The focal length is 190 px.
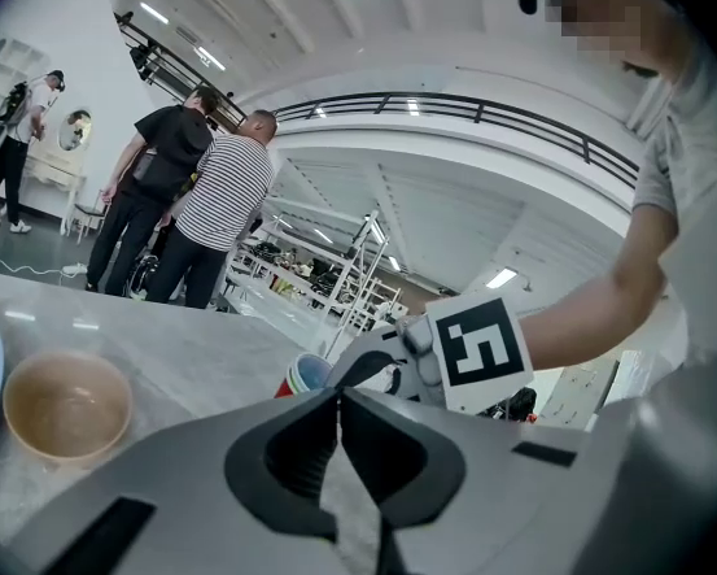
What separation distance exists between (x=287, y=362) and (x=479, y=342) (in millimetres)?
414

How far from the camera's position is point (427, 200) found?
2.785m

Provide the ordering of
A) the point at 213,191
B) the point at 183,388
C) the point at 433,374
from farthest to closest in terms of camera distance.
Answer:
the point at 213,191 > the point at 183,388 > the point at 433,374

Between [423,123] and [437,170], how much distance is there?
0.494 m

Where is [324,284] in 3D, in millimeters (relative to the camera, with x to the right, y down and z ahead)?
(-358, -29, 2055)

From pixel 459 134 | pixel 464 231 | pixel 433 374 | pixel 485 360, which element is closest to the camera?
pixel 485 360

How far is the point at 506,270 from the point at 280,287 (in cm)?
491.4

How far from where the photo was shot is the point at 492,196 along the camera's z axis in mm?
2019

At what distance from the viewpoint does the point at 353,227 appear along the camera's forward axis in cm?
245.4

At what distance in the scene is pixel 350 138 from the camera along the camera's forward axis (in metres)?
1.982

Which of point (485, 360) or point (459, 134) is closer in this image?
point (485, 360)

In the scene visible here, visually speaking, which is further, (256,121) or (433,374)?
(256,121)

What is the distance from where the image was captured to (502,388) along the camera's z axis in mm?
107

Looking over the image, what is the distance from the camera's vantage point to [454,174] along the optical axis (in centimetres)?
169.6

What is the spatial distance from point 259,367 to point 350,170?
11.353 feet

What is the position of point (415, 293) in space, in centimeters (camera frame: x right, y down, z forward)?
(162.8, 18.1, 551.7)

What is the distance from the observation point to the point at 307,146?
2233 mm

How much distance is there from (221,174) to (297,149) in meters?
2.114

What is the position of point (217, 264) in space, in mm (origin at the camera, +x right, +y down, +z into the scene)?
(-832, -143, 982)

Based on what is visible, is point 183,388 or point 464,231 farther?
point 464,231

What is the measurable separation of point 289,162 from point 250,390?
425.7 cm

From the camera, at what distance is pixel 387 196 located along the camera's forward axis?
120.82 inches

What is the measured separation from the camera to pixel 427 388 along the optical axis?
0.524 feet
